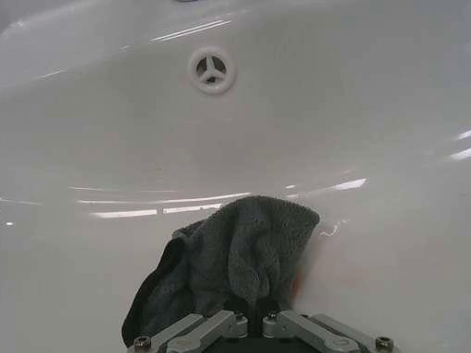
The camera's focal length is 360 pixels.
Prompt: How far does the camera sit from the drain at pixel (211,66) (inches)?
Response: 8.2 inches

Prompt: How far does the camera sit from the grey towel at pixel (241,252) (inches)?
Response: 7.3 inches

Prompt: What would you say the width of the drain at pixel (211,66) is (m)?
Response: 0.027 metres

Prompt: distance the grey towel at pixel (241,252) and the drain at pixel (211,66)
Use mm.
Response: 110 millimetres

